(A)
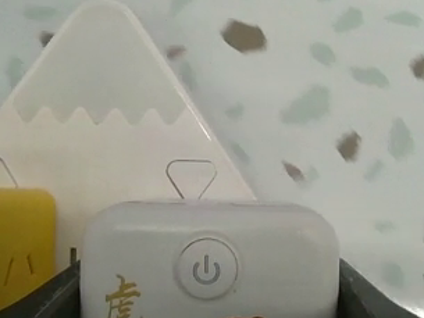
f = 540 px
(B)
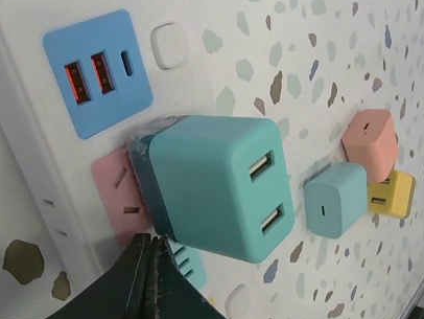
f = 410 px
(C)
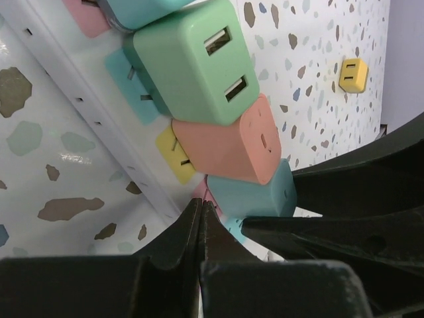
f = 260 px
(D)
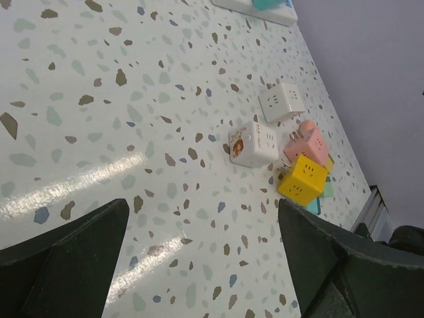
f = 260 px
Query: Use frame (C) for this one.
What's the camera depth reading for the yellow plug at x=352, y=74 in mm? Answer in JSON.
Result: {"answer_mm": 369}
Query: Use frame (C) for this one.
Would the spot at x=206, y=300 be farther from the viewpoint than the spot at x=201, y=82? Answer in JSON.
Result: {"answer": false}
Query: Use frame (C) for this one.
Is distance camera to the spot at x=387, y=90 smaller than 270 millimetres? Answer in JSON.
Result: {"answer": false}
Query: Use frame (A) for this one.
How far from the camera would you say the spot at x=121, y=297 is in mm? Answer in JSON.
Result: {"answer_mm": 114}
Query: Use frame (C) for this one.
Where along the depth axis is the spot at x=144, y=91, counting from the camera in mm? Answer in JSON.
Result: {"answer_mm": 115}
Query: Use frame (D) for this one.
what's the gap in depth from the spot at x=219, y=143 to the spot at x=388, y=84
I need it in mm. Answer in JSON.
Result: {"answer_mm": 265}
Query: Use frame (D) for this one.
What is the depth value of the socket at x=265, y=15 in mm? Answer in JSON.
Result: {"answer_mm": 604}
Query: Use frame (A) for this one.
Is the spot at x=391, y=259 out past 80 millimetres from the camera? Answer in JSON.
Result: {"answer": true}
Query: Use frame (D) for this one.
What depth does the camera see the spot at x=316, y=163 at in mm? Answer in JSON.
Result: {"answer_mm": 493}
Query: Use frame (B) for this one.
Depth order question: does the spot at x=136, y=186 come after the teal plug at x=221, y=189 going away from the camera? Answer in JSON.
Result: {"answer": true}
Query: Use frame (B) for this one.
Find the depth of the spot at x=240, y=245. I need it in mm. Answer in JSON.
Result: {"answer_mm": 120}
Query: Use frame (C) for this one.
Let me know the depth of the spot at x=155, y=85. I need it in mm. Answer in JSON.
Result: {"answer_mm": 103}
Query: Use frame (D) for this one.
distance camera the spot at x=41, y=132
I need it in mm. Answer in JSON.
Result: {"answer_mm": 257}
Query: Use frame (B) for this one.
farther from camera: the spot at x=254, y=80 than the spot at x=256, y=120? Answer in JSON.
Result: {"answer": true}
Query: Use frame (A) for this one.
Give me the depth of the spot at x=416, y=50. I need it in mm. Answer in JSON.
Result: {"answer_mm": 230}
